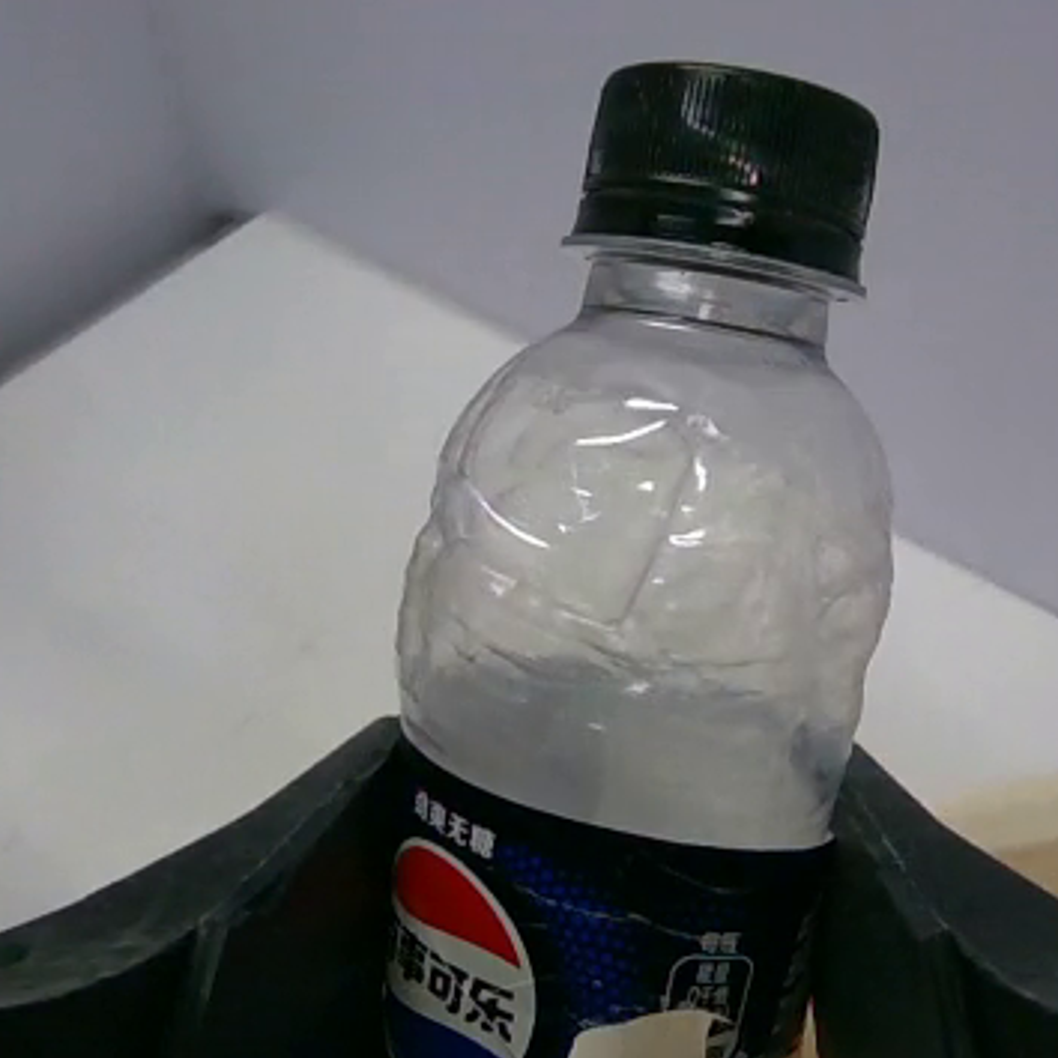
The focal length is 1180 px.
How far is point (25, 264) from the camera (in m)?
0.77
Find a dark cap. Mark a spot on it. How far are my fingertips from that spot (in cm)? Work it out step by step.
Where the fingertips would meet: pixel (605, 749), depth ≈ 14.9 cm
Dark cap: pixel (715, 156), depth ≈ 10.9 cm
Forward = object depth - fingertip depth = 10.9 - 14.9 = -4.0 cm
Right of the fingertips ≈ 1.2 cm
Down from the fingertips ≈ -6.0 cm
Distance = √(forward² + right² + down²) = √((-4.0)² + 1.2² + (-6.0)²) = 7.3 cm
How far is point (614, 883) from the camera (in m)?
0.10
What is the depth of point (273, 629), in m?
0.64
